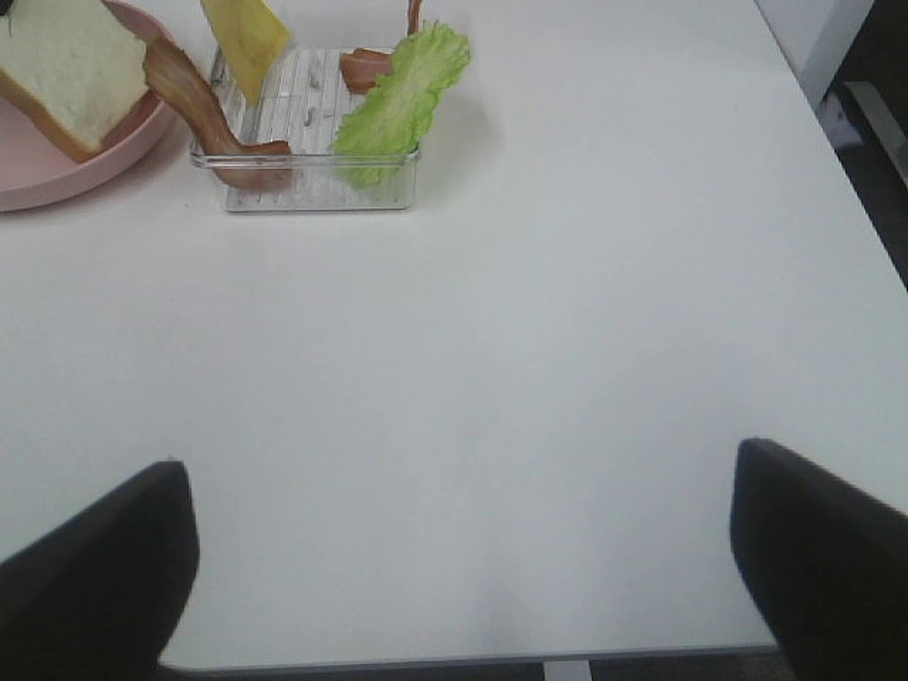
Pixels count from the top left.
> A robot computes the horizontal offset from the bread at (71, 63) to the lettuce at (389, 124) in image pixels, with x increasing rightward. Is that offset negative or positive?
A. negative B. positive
B
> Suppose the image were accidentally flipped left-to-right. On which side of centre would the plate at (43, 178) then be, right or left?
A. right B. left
A
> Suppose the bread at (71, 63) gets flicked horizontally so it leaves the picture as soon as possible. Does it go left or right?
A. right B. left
B
